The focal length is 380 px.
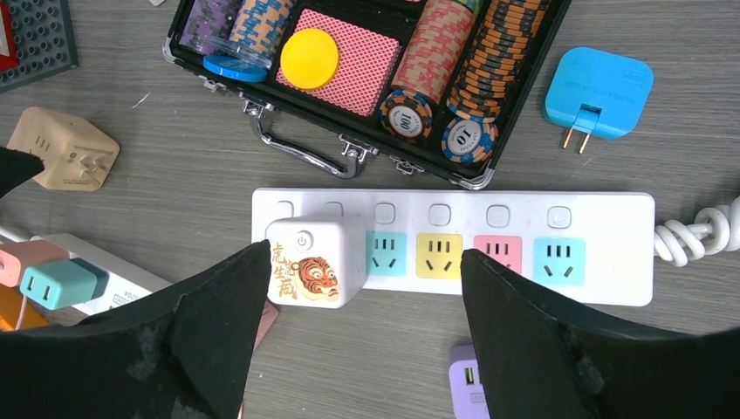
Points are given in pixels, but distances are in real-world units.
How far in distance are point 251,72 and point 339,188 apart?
117mm

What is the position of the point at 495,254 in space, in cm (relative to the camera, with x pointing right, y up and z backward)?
(9.0, -3.2, -27.6)

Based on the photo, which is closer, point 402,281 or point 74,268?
point 402,281

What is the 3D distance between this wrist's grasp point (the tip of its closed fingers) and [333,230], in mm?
92

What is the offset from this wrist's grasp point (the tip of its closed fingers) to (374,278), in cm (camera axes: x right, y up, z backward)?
(0.5, -3.7, -14.6)

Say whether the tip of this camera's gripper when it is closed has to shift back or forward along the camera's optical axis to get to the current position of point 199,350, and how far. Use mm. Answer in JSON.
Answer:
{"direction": "back", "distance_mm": 60}

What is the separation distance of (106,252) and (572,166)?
0.445 m

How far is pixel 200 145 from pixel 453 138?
0.238 metres

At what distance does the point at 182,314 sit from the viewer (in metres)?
0.081

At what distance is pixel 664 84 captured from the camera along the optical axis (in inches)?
10.93

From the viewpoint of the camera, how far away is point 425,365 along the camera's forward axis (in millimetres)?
317

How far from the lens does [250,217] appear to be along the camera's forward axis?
35.1cm

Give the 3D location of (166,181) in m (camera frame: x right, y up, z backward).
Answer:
(-0.203, 0.029, -0.370)

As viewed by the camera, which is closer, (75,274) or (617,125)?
(617,125)

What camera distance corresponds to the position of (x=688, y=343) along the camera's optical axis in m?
0.043

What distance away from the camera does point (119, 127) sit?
381mm

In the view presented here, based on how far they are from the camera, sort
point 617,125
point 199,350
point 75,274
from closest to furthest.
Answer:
point 199,350 < point 617,125 < point 75,274

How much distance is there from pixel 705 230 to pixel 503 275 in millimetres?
237

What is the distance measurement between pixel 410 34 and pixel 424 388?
0.956 ft

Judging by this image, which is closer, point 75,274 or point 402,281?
point 402,281

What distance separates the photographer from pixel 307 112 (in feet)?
0.975

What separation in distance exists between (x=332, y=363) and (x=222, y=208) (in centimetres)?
17.6

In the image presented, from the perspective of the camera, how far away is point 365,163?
0.326m

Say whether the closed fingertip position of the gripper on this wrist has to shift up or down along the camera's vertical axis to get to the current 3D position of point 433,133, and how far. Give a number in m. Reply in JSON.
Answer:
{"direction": "up", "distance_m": 0.077}

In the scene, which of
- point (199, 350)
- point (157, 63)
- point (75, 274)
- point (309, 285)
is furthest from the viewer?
point (157, 63)

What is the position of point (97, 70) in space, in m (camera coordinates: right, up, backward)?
(-0.285, 0.145, -0.386)

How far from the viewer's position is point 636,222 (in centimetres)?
25.5
